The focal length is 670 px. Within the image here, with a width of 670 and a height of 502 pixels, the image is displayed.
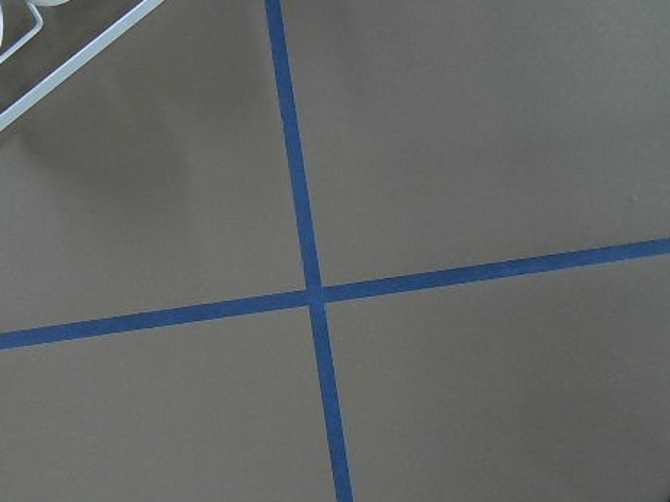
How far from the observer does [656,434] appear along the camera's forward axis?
1.381 feet

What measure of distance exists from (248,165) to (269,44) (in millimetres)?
80

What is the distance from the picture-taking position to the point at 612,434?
1.376 ft

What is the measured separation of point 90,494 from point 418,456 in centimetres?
20.1

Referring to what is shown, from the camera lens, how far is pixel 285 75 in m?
0.430

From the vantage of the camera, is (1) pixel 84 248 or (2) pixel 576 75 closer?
(1) pixel 84 248

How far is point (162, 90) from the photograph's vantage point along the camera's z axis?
1.396ft

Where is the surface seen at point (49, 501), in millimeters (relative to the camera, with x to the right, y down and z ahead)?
(-173, 152, 397)

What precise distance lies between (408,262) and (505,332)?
7.3 cm

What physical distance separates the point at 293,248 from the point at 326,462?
0.436 ft

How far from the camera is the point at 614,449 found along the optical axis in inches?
16.49

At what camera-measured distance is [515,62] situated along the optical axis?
1.441 feet

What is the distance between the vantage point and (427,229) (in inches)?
16.75

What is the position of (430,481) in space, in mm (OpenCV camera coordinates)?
(58, 140, 411)

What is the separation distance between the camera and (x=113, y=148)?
42.1 centimetres

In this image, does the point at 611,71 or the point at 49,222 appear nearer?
the point at 49,222

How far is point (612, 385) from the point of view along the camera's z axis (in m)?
0.422

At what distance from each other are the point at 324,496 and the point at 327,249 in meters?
0.151

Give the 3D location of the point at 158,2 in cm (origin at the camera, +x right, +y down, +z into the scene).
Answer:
(-11.3, -15.9, 42.8)

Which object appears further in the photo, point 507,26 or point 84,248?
point 507,26

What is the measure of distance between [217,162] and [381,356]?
0.521 ft
